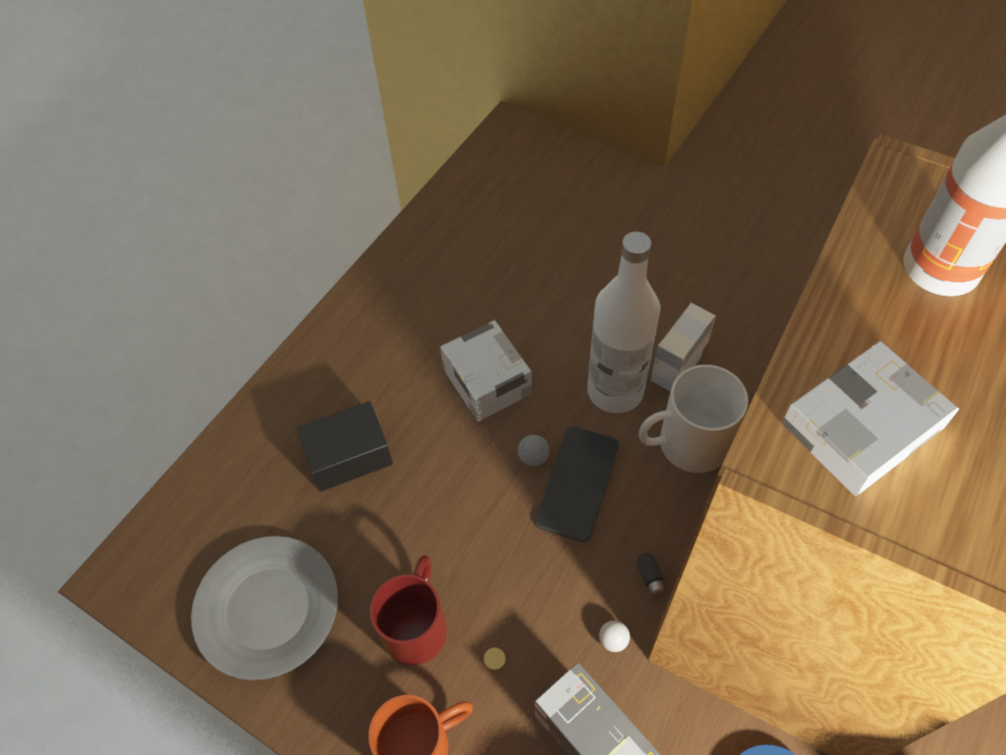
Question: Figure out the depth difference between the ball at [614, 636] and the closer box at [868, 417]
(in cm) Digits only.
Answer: 38.9

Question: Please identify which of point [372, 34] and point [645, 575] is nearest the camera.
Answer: point [645, 575]

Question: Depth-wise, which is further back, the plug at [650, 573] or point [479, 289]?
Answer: point [479, 289]

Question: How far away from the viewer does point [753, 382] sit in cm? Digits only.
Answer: 122.3

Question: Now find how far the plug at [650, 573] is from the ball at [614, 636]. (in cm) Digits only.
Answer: 9.1

